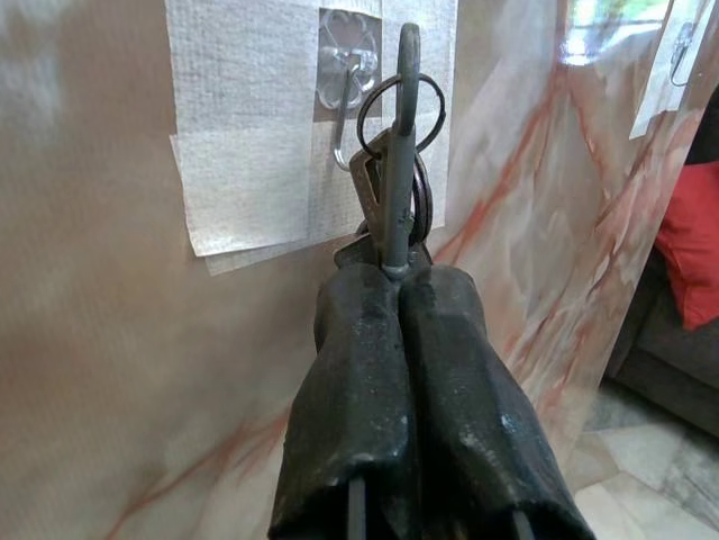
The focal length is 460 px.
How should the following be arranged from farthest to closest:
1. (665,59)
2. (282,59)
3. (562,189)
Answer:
1. (665,59)
2. (562,189)
3. (282,59)

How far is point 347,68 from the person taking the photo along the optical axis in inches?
4.57

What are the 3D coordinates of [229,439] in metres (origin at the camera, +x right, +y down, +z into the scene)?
(-0.040, 0.051, 0.140)

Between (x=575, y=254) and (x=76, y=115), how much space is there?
30.2 cm

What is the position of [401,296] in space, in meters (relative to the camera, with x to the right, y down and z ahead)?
(0.009, 0.005, 0.097)

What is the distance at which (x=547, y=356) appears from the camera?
352mm

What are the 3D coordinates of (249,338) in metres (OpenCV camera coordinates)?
(-0.031, 0.018, 0.129)

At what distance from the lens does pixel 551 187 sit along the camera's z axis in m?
0.24

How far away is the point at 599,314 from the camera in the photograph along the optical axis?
42.8cm

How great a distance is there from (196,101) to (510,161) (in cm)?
14.4

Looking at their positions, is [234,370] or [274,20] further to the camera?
[234,370]

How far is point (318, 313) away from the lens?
3.93 inches

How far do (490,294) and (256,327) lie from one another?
0.467ft

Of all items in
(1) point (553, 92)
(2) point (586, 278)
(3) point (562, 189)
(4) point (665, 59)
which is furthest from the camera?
(2) point (586, 278)

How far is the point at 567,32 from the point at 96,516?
0.24 metres

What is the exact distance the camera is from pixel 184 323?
0.11 m

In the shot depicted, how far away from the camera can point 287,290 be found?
0.430 ft

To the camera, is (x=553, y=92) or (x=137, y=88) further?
(x=553, y=92)

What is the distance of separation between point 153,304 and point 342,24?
3.20 inches

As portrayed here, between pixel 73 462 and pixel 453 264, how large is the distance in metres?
0.15

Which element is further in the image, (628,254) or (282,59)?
(628,254)

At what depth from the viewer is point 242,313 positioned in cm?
12.3

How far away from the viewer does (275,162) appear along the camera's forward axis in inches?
4.41
